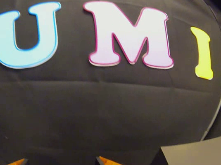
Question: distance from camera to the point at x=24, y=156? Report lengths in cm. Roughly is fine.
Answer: ~61 cm

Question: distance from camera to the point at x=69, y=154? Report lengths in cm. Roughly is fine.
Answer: ~65 cm

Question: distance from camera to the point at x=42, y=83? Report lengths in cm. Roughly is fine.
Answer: ~53 cm

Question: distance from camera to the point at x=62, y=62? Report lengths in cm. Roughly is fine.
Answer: ~53 cm

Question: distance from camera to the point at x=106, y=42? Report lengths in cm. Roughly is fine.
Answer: ~54 cm

